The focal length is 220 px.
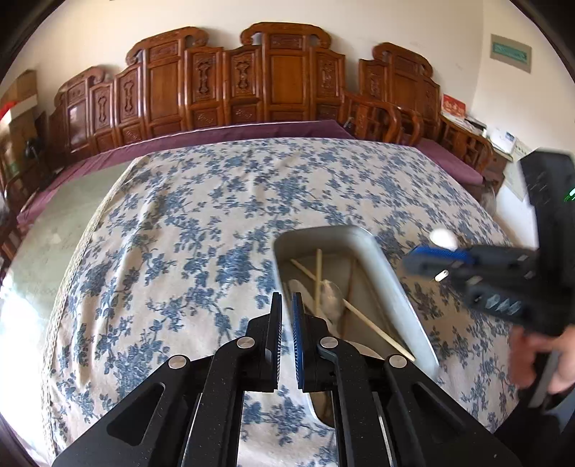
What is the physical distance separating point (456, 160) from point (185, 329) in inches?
58.94

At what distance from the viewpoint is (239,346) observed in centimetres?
7.7

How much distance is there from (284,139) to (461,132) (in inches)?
51.59

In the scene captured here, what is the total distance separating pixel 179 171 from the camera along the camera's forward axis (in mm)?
456

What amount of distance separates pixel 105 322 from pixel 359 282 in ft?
1.113

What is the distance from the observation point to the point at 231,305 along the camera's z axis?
0.242m

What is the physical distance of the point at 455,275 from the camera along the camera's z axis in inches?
4.71

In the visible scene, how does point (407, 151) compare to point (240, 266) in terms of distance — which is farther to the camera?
point (407, 151)

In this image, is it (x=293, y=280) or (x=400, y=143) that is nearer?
(x=293, y=280)

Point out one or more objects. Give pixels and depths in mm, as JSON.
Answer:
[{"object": "metal spoon", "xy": [332, 296], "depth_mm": 241}, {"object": "grey metal tray", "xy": [380, 259], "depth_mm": 236}]

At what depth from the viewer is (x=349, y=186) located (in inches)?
16.98

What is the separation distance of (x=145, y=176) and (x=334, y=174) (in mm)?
450

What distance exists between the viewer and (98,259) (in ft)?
0.878

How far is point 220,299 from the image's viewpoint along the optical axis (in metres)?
0.246

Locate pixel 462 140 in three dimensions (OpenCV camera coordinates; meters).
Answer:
(1.166, -0.692, 1.001)

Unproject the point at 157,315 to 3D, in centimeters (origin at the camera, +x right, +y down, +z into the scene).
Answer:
(-15.4, 8.5, 22.2)

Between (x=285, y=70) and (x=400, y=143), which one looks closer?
(x=400, y=143)

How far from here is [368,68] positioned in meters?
0.980
